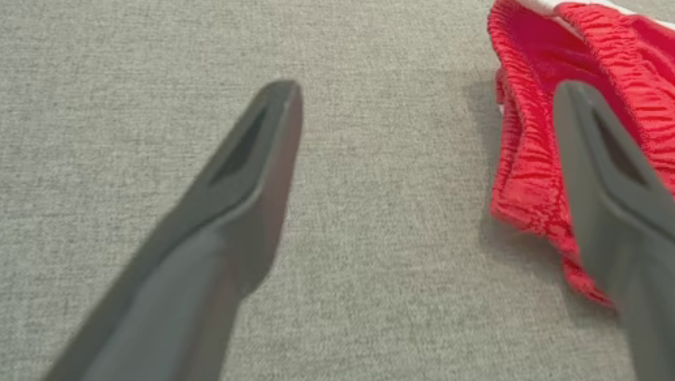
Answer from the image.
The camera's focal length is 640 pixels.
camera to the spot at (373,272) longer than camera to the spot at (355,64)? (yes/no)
no
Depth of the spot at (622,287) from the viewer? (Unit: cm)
7.9 cm
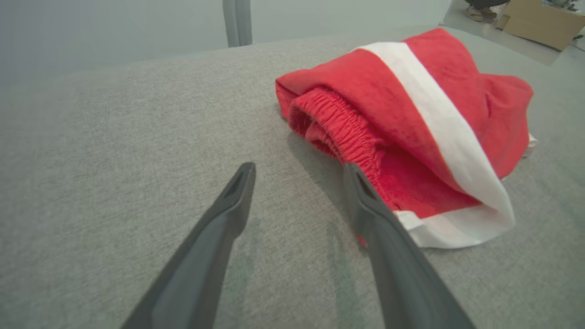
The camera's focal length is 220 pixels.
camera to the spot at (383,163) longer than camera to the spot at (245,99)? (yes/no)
no
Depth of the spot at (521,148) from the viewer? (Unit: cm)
16.7 cm
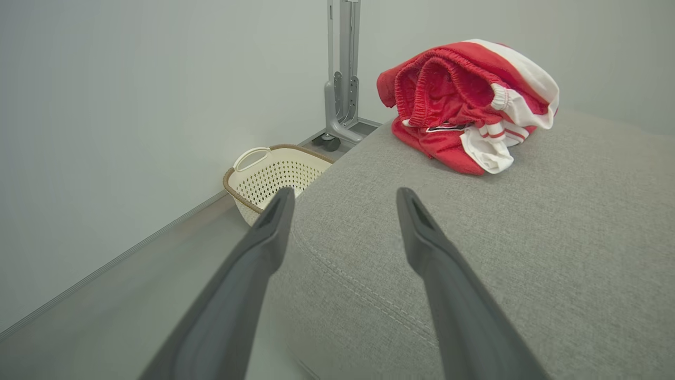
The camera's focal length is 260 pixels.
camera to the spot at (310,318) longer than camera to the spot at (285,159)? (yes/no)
no
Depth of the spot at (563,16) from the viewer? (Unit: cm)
57.1 cm
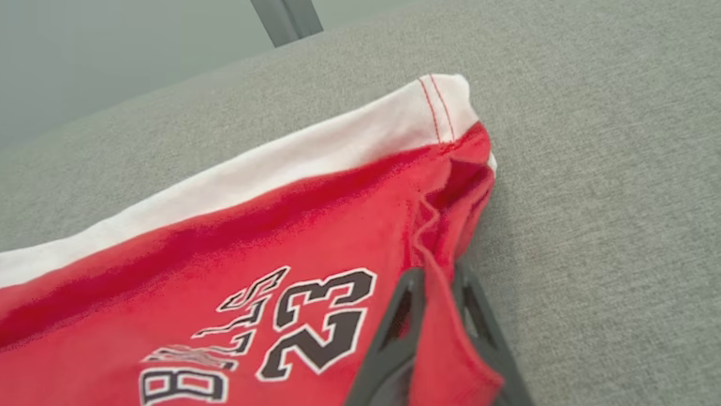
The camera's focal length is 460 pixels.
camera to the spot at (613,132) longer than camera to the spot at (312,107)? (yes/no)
no
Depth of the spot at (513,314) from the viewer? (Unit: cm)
13.6 cm
